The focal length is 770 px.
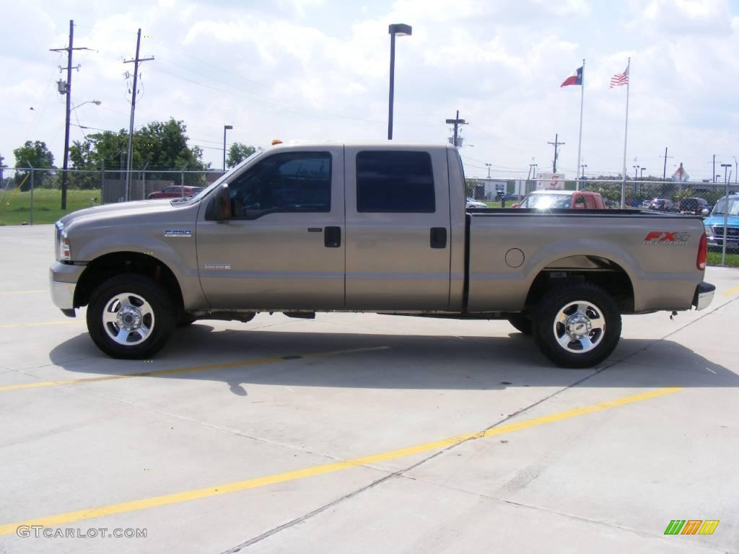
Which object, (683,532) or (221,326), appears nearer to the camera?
(683,532)

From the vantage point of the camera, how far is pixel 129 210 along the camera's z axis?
7.44 meters

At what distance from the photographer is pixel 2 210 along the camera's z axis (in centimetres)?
3167

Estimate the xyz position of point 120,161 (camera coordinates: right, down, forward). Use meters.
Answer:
(-21.36, -9.86, 66.12)

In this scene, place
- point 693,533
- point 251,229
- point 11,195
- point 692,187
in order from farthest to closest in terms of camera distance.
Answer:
point 11,195, point 692,187, point 251,229, point 693,533

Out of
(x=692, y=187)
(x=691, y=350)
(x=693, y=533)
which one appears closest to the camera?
(x=693, y=533)

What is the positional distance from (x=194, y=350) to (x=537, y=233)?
3680mm

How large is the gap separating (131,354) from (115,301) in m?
0.54

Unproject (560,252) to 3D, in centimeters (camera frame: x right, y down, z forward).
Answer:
(180, -23, 727)

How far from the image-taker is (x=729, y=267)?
60.7 ft

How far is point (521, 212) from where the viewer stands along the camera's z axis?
8305mm

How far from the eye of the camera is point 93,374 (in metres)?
6.90

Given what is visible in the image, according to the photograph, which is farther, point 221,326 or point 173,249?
point 221,326

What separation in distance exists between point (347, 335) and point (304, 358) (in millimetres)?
1387

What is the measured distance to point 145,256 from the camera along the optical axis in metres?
7.50

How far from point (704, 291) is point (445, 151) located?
2843mm

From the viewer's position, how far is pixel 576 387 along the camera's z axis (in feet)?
22.6

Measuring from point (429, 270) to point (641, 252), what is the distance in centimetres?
203

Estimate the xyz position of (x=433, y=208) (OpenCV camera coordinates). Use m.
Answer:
(0.60, -0.65, 7.29)

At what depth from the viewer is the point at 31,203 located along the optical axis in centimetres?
2797

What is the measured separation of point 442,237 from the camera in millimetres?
7234

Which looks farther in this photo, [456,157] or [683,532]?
[456,157]

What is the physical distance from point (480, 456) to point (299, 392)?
1.96m
